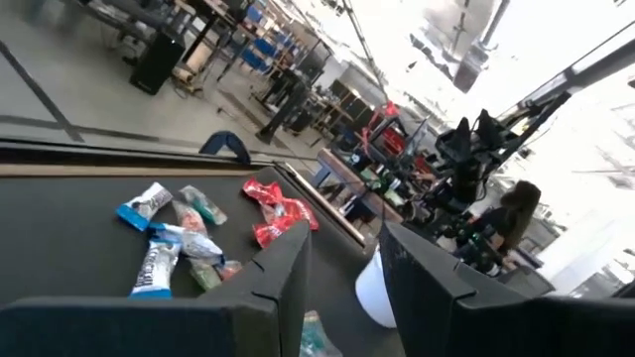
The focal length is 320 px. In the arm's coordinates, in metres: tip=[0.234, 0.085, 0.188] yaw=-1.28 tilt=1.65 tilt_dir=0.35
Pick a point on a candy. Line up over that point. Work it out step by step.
Candy: pixel (137, 211)
Spot straight below the gripper: below the image
Gap right in the image ≈ -0.117 m
Gap up in the image ≈ 0.226 m
Image right, in the arm's axes = (cos(yaw), sin(yaw)) = (cos(-1.28), sin(-1.28)) = (0.287, -0.958)
Image up, in the arm's axes = (-sin(yaw), cos(yaw)) = (0.958, 0.287)
Move = gap right × image right + gap up × image up = -0.117 × (0.287, -0.958) + 0.226 × (0.958, 0.287) = (0.183, 0.177) m
New position = tip + move = (0.234, 0.085) + (0.183, 0.177) = (0.417, 0.262) m
Length of the move = √(0.183² + 0.177²) = 0.255 m
Already lined up (within 0.02 m)? 0.255 ≥ 0.02, so no
